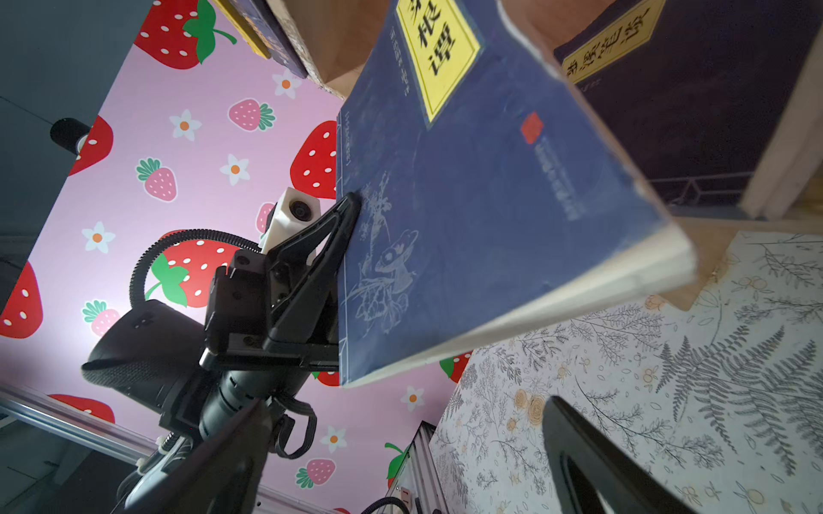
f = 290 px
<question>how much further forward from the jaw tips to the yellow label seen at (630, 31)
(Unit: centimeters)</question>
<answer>~14.2 centimeters</answer>
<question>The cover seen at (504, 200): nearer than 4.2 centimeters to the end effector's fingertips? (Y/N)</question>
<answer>N</answer>
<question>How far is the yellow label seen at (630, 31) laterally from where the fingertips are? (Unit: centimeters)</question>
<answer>Right: 13.3 centimeters</answer>
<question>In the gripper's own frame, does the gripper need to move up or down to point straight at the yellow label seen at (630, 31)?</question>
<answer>Up</answer>
